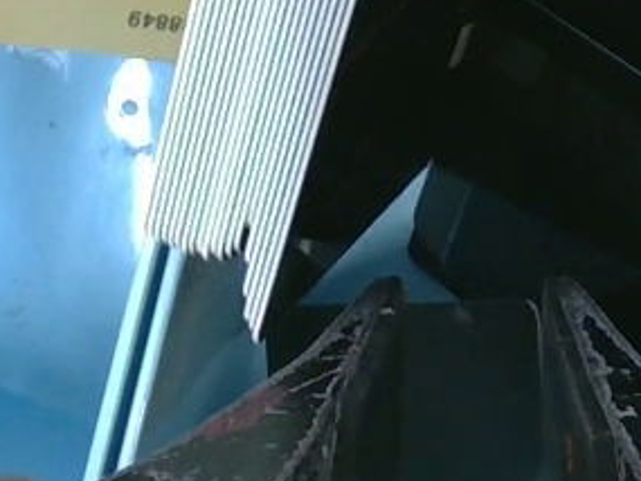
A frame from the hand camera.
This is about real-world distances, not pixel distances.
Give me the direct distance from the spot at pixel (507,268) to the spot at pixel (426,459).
0.03 meters
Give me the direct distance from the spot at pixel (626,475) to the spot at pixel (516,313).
0.06 meters
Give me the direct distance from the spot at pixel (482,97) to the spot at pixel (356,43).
0.04 meters
